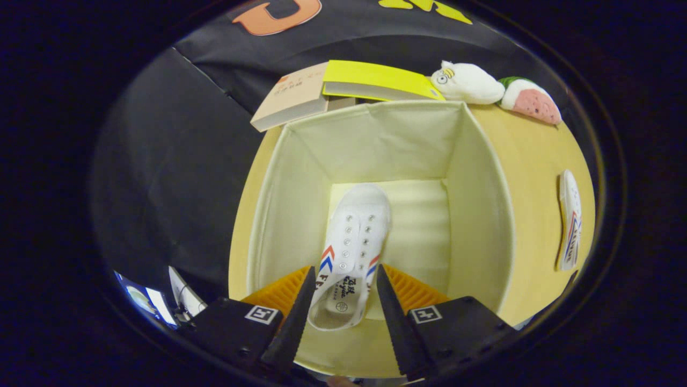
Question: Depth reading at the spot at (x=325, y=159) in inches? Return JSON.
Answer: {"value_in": 9.0}

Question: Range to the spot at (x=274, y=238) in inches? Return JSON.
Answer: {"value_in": 5.9}

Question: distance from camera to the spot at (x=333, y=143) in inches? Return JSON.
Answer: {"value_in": 7.8}

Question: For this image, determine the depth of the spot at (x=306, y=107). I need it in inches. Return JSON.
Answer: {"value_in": 10.6}

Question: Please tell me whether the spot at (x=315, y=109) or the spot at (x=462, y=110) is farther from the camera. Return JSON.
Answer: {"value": "spot at (x=315, y=109)"}

